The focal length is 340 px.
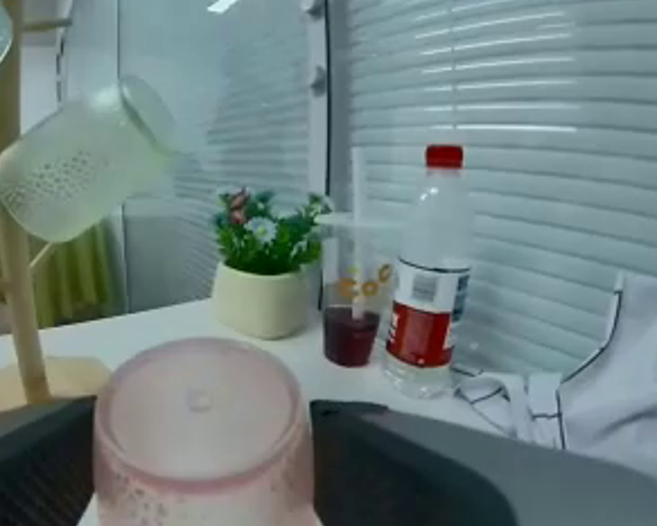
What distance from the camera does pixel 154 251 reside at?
40.84 inches

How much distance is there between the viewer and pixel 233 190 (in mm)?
662

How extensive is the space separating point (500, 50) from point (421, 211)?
0.19m

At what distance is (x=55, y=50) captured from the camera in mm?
2527

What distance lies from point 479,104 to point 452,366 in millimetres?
273

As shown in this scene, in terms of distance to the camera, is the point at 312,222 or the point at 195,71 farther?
the point at 195,71

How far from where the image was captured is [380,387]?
0.36 meters

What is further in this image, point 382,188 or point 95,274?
point 95,274

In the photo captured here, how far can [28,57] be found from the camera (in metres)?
2.33

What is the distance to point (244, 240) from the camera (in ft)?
1.42

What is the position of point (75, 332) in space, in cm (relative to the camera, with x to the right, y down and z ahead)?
(-30.6, 9.8, 34.5)

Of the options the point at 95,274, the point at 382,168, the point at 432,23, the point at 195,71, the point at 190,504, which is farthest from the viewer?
the point at 95,274

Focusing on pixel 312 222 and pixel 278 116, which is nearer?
pixel 312 222

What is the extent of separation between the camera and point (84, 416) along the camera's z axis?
0.237 ft

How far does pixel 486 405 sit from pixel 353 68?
0.42 m

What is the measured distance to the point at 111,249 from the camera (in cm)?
145.3

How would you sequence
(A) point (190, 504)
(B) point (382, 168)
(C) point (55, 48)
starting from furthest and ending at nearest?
(C) point (55, 48)
(B) point (382, 168)
(A) point (190, 504)

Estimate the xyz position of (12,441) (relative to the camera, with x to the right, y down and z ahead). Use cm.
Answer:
(-6.0, 4.0, 4.6)

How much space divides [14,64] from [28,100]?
13.446 feet

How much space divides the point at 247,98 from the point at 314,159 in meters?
0.22

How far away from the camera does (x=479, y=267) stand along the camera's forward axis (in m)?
0.40

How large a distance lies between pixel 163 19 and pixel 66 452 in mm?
1080

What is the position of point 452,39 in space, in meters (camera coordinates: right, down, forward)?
(0.154, -0.239, 0.353)
